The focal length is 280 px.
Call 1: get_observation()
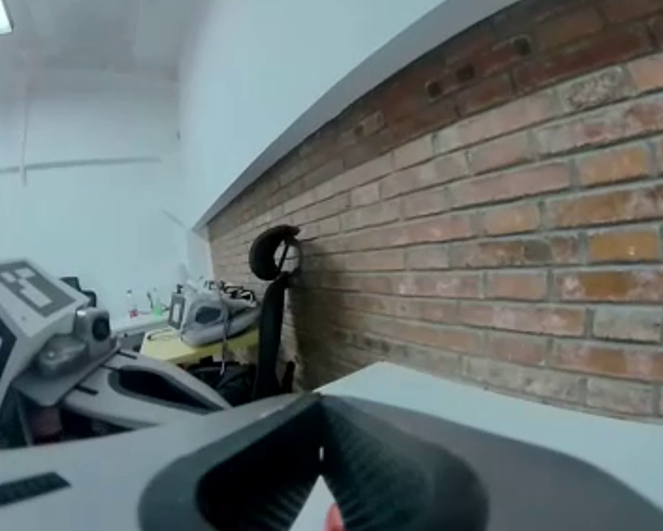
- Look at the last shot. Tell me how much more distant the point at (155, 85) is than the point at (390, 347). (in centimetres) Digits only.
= 144.8
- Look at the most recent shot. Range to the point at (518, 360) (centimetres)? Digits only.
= 45.8
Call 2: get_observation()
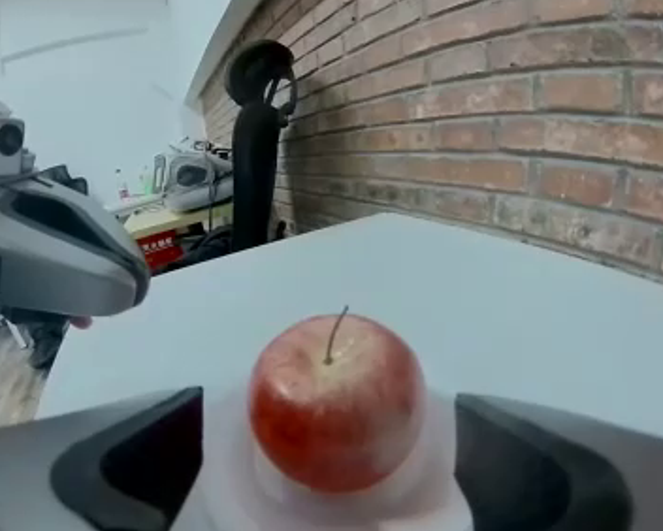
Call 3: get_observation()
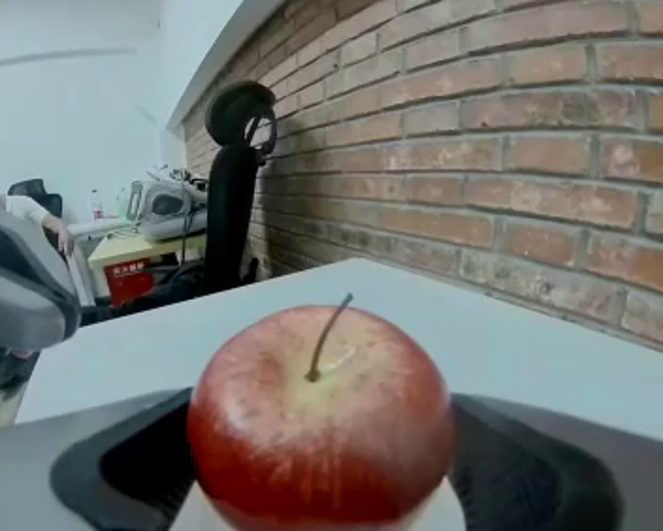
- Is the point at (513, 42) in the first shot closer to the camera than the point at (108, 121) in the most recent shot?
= yes
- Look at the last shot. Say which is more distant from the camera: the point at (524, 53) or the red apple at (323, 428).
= point at (524, 53)
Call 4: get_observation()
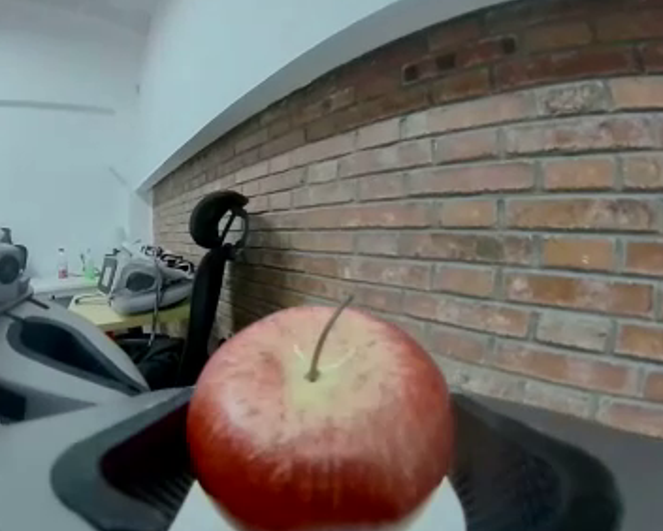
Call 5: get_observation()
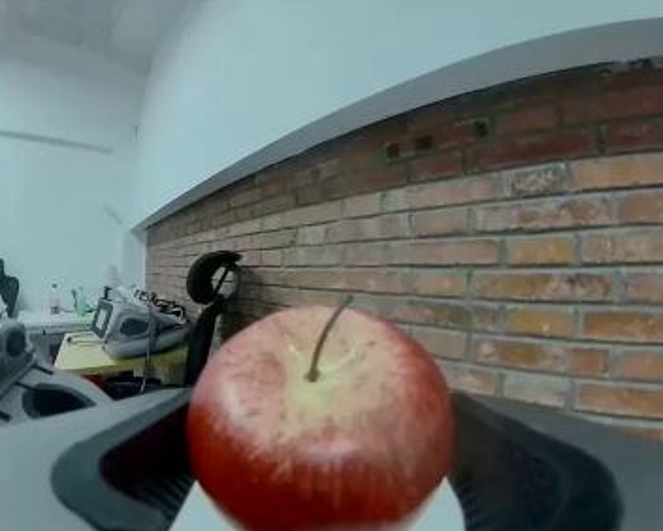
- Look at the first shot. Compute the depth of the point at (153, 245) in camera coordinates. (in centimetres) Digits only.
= 219.6
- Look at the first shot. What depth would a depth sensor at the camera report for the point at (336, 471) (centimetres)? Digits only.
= 9.4
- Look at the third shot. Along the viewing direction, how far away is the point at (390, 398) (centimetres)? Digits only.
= 6.7
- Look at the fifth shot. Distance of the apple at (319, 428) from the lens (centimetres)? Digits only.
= 6.0
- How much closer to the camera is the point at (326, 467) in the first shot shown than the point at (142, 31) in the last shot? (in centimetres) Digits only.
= 160.2
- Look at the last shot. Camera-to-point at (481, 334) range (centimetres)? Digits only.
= 47.2
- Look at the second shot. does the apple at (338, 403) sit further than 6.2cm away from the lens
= yes
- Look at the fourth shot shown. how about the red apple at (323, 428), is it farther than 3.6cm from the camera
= yes
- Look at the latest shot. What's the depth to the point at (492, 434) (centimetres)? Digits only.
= 6.4
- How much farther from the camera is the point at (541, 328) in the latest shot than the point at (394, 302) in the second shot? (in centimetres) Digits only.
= 10.6
